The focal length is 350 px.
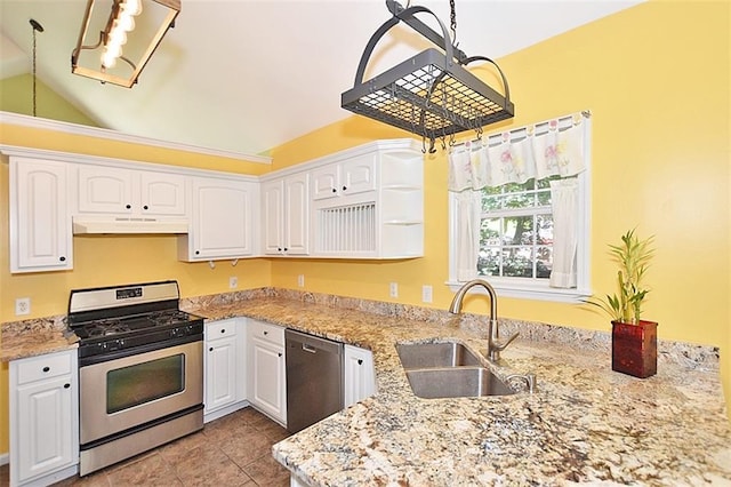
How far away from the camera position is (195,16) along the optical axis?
8.07 ft

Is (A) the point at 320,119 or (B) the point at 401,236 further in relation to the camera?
(A) the point at 320,119

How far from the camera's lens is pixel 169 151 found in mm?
3318

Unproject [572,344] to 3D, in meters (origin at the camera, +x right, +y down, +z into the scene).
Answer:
(1.13, 0.55, 1.91)

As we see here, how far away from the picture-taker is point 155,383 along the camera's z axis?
2.60 meters

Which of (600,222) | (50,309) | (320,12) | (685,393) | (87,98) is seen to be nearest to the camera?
(685,393)

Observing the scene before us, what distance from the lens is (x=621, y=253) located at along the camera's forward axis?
1.76 m

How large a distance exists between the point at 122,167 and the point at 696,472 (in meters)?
3.51

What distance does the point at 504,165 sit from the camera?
7.05ft

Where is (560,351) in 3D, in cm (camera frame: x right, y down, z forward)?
(102, 57, 184)

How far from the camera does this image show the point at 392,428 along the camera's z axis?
1062 mm

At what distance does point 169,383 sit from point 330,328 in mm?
1368

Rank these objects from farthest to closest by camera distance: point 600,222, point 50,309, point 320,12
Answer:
point 50,309, point 320,12, point 600,222

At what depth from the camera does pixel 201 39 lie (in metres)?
2.66

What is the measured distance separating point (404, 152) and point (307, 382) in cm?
179

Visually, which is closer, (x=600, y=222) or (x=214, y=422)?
(x=600, y=222)

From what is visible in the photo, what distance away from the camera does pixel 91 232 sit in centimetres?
245

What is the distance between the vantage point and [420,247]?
8.66ft

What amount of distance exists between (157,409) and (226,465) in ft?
2.24

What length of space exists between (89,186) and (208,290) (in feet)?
4.48

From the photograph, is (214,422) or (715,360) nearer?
(715,360)

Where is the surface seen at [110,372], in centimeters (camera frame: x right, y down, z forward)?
(-175, 88, 239)

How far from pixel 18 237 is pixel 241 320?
5.28 feet
